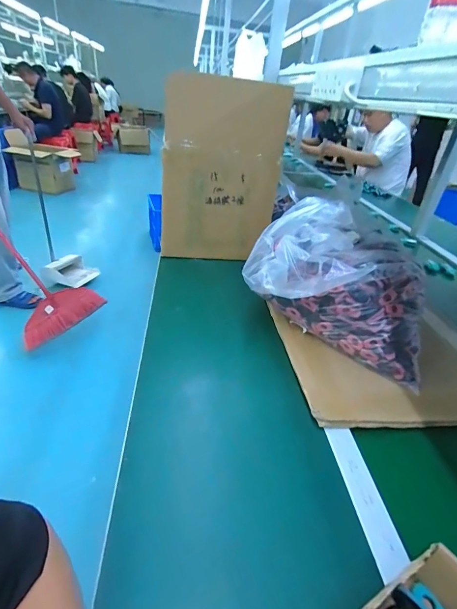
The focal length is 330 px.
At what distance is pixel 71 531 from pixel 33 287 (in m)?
1.588

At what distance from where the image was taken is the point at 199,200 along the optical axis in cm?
90.3

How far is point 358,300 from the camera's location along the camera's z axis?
0.605 metres

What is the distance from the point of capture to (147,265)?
242.2cm

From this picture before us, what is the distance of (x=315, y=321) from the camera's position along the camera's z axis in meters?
0.660

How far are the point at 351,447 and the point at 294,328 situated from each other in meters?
0.271

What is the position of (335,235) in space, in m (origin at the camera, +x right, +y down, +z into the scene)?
(0.218, -0.140, 0.678)

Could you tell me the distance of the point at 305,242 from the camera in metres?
0.643

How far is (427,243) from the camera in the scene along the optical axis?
1.381 metres

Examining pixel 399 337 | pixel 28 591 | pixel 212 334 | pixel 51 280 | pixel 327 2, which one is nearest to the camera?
pixel 28 591

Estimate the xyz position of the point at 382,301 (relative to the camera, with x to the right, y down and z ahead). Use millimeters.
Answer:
(278, -6, 604)

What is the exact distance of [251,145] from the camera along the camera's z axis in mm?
847

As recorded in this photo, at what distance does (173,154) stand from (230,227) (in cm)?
23.8

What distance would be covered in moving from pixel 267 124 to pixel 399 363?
0.626 metres

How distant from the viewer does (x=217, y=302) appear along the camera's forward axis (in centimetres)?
86.4

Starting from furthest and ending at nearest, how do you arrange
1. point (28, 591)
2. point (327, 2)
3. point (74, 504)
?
point (327, 2)
point (74, 504)
point (28, 591)

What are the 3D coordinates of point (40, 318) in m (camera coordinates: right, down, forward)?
(-0.924, 0.070, 1.637)

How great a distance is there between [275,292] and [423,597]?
0.443 m

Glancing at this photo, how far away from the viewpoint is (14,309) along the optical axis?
1935 mm

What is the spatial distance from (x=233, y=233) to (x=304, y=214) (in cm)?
34.1

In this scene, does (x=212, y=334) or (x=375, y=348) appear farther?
(x=212, y=334)

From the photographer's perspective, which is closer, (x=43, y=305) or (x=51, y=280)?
(x=43, y=305)

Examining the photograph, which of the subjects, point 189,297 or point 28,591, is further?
point 189,297
